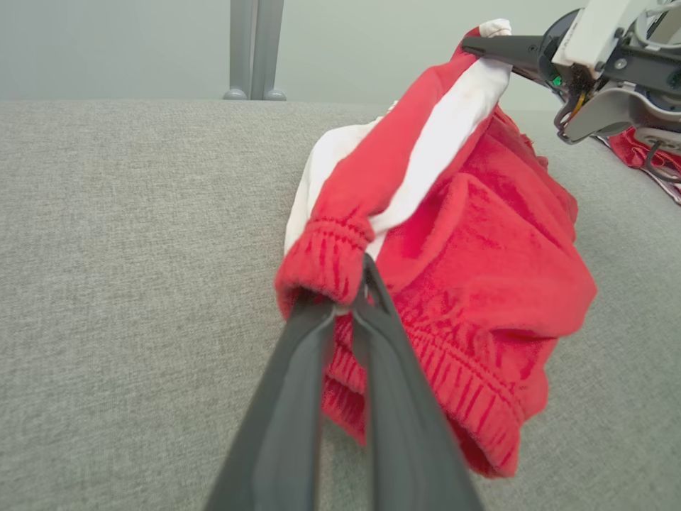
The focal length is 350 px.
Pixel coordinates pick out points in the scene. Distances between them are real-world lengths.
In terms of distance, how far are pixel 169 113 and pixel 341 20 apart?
1.396ft

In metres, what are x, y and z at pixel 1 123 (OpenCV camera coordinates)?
(-0.215, -0.084, 0.202)

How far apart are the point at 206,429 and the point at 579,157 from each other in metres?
0.43

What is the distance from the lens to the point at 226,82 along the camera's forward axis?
549 mm

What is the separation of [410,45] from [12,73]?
622mm

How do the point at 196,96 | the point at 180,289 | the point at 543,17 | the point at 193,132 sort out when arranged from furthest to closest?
the point at 543,17 > the point at 196,96 > the point at 193,132 > the point at 180,289

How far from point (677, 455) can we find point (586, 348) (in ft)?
0.20

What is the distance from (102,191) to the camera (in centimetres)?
18.0

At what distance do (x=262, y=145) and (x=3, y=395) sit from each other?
19.4cm

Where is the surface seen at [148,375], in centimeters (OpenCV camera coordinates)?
(-7.2, 4.5, 12.8)

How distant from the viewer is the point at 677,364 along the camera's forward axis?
0.20 metres

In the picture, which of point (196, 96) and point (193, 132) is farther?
point (196, 96)

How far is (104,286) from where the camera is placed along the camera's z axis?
0.14 meters

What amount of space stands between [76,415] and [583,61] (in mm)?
286

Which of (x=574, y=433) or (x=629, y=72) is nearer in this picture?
(x=574, y=433)

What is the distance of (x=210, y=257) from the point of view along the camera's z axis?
168 millimetres

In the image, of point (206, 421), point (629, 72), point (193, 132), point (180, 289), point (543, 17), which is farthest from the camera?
point (543, 17)

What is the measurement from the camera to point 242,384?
0.14 metres

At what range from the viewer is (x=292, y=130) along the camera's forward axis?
0.27 meters

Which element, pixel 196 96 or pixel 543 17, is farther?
pixel 543 17

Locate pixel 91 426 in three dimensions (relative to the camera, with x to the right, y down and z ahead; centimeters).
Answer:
(-8.4, 5.8, 11.4)

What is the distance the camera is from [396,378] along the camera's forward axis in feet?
0.21

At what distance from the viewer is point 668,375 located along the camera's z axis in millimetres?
197
